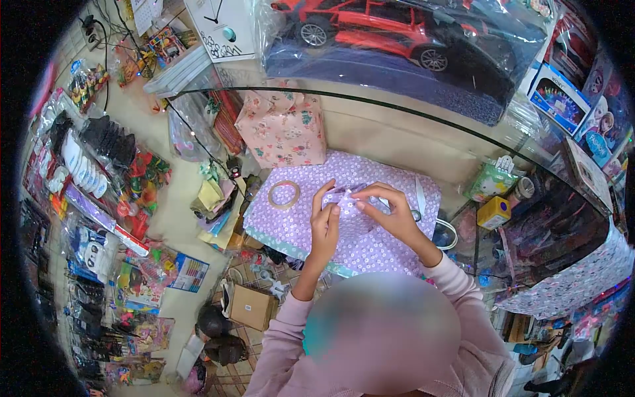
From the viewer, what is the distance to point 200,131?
0.569 meters

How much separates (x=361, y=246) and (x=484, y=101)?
1.422 ft

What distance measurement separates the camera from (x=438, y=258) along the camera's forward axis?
1.073ft

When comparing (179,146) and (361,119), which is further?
(179,146)

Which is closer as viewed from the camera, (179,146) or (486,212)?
(486,212)

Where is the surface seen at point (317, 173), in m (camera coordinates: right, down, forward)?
(-0.041, -0.068, 0.600)

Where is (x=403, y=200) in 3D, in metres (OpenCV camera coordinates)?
(0.116, 0.007, 0.314)

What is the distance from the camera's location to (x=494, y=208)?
40.7 cm

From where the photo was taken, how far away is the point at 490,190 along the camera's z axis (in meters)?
0.428

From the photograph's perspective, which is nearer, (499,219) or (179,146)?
(499,219)

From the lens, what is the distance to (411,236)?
31.7 cm

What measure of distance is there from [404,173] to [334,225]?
32.4 centimetres

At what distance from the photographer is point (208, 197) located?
0.946 meters

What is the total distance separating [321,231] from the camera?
351 mm

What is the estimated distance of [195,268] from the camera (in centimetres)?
106.0

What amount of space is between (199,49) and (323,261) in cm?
44.6

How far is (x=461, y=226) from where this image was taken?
0.627 m

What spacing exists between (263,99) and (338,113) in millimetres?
211

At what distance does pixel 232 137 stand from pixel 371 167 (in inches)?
17.32

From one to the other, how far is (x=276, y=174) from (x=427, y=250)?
1.570ft

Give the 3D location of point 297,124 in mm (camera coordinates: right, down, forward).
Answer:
(-79, -171, 459)
